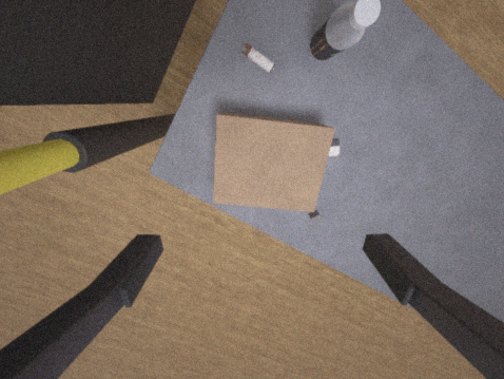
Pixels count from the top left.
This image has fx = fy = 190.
Q1. Looking down the gripper's axis, how far ahead of the tips is the box at column 269, row 162 (centimeters)? Digits only.
A1. 27.6

Q2. Looking down the gripper's axis, how far ahead of the tips is the plug at column 334, row 147 (centimeters)? Digits only.
A2. 34.0

Q3. Looking down the gripper's axis, how far ahead of the tips is the bottle at column 344, row 27 (centimeters)? Digits only.
A3. 23.0

